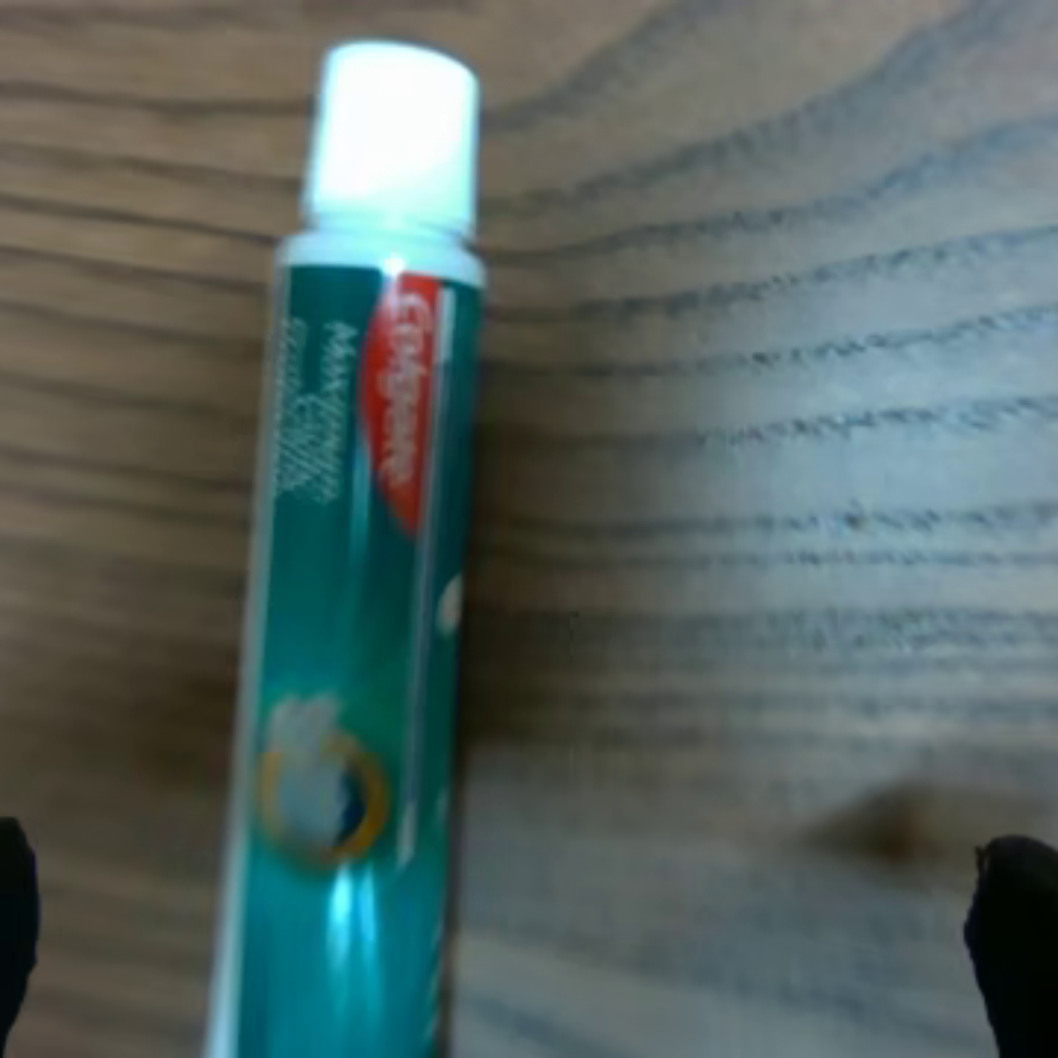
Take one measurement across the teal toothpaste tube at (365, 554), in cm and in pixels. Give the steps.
Physical span ≈ 2.1 cm
Edge pixels: (253, 545), (458, 563)
Span in the image = √((458 - 253)² + (563 - 545)²) = 206 px
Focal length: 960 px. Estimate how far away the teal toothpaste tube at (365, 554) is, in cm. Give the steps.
Distance = focal length × physical span / span in the image = 960 × 2.1 / 206 = 9.8 cm
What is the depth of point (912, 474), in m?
0.109
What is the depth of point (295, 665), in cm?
9.9
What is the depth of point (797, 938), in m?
0.113
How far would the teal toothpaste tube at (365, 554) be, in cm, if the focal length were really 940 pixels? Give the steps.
Distance = focal length × physical span / span in the image = 940 × 2.1 / 206 = 9.6 cm
